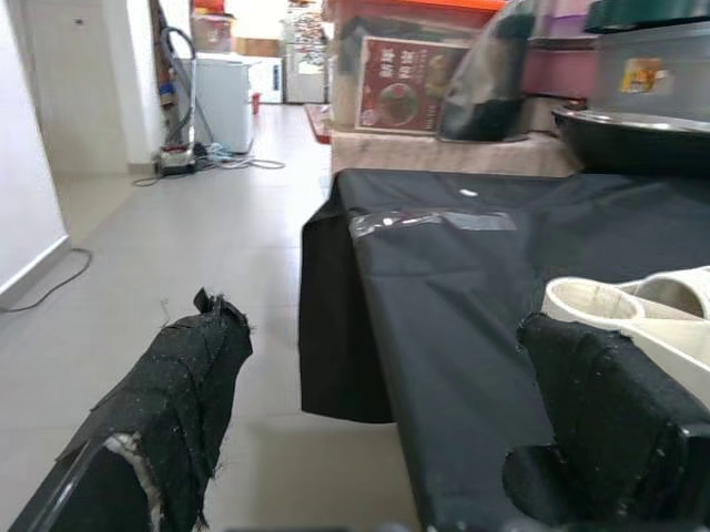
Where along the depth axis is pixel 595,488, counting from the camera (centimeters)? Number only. 7.7
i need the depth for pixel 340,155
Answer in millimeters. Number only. 955
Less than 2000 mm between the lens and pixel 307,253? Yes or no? yes
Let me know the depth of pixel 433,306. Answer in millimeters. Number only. 336
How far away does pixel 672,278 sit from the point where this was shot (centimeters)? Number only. 29.7
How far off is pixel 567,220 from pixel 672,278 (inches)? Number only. 8.7
